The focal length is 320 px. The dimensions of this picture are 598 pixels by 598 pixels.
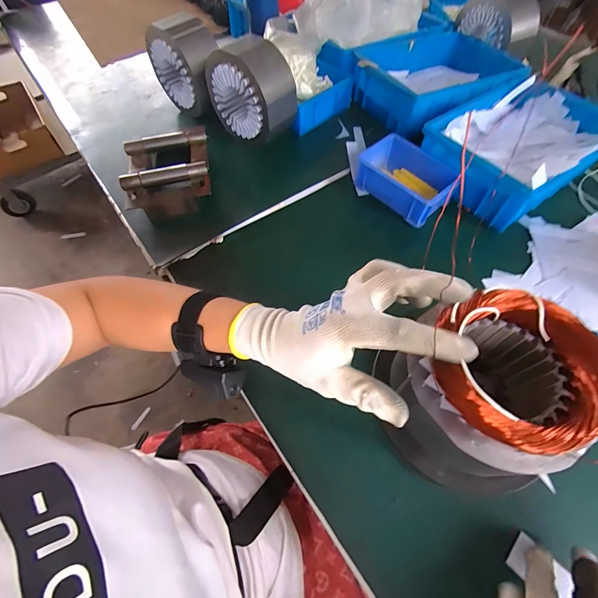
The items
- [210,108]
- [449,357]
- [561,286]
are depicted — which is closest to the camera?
[449,357]

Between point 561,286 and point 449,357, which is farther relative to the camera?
point 561,286

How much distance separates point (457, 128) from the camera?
54.8 cm

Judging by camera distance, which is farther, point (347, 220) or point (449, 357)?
point (347, 220)

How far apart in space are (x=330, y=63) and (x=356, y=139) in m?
0.192

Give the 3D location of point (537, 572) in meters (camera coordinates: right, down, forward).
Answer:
(0.204, 0.235, 0.276)

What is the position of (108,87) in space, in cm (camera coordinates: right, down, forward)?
(-45.4, -50.4, 76.5)

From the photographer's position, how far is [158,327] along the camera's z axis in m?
0.314

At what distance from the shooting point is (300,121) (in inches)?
23.50

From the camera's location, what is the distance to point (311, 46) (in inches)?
23.18

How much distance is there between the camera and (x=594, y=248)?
47.4 cm

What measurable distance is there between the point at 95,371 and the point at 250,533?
3.759ft

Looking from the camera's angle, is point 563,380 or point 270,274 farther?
point 270,274

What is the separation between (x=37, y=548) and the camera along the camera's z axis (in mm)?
169

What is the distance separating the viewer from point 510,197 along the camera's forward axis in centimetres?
45.1

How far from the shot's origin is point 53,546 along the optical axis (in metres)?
0.175

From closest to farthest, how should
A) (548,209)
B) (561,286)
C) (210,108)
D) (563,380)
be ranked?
(563,380)
(561,286)
(548,209)
(210,108)

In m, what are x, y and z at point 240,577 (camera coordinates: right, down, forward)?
(-0.057, 0.275, 0.318)

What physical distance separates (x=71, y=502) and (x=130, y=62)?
952 mm

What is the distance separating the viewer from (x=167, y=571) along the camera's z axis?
0.712 feet

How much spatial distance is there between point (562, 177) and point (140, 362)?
133.0cm

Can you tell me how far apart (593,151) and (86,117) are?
3.098ft

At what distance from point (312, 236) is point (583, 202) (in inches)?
17.96
